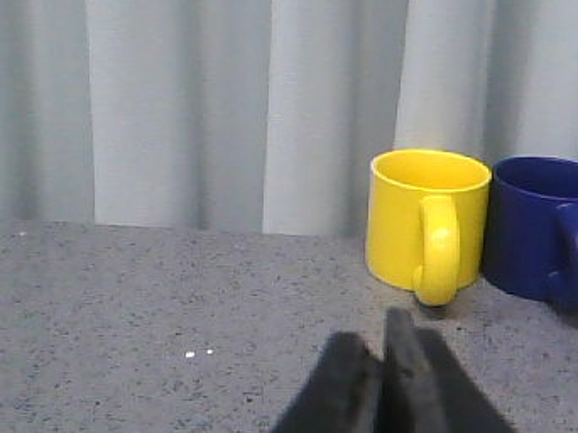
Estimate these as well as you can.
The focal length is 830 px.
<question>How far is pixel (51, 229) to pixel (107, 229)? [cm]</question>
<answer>4.3 cm.</answer>
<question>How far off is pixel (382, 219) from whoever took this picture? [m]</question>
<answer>0.599 m.</answer>
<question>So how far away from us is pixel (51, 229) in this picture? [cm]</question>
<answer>69.3 cm.</answer>
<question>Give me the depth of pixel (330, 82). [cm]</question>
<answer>64.1 cm.</answer>
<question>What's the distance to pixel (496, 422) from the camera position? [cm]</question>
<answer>8.9 cm.</answer>
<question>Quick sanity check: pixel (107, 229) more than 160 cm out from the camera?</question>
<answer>No.</answer>
